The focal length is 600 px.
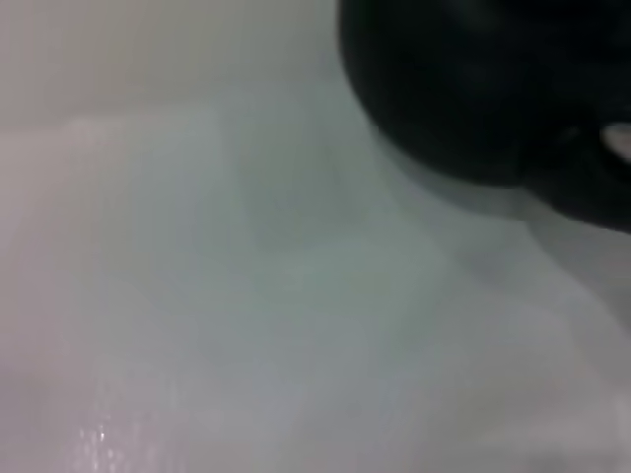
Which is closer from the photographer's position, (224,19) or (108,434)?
(108,434)

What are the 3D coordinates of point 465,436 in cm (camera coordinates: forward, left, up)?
(23.1, -5.5, -7.6)

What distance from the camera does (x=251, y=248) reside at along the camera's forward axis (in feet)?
0.85

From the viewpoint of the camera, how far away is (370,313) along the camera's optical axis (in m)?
0.25

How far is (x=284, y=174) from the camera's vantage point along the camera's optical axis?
269 mm

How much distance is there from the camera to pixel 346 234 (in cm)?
25.9

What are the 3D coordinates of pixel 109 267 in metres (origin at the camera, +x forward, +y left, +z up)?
(0.257, 0.091, -0.013)

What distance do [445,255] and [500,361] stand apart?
0.05 metres

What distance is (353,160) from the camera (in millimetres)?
270

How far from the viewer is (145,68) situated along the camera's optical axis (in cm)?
28.9

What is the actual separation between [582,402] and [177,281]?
0.558ft

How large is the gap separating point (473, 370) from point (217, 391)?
0.337 feet

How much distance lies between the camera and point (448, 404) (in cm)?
23.5

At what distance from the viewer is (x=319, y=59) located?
0.956 ft

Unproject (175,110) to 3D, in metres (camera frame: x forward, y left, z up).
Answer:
(0.281, 0.069, 0.060)

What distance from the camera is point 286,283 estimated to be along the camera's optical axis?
253 millimetres

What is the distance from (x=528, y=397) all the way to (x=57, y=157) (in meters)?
0.23

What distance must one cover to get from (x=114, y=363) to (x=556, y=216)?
195 millimetres

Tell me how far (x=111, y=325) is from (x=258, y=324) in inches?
2.40

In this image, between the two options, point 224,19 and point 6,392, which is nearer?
point 6,392
